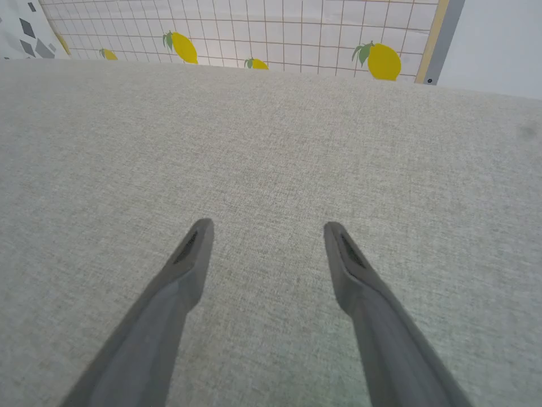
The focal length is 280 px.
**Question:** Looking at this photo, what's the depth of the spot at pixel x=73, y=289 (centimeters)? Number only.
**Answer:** 11.5

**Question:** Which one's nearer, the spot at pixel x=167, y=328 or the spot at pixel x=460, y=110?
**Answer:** spot at pixel x=167, y=328

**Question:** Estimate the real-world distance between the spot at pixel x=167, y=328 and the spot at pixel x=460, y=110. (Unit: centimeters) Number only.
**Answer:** 23.9

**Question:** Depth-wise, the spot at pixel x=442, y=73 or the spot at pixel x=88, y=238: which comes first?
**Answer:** spot at pixel x=88, y=238

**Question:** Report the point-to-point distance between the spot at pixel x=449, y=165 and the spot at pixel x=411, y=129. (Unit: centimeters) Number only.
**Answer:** 3.9

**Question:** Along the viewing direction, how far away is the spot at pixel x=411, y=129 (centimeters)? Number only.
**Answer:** 19.2

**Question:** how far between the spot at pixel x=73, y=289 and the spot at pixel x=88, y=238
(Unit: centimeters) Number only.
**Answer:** 2.7

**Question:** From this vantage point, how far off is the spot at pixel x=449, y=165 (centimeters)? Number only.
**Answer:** 16.7

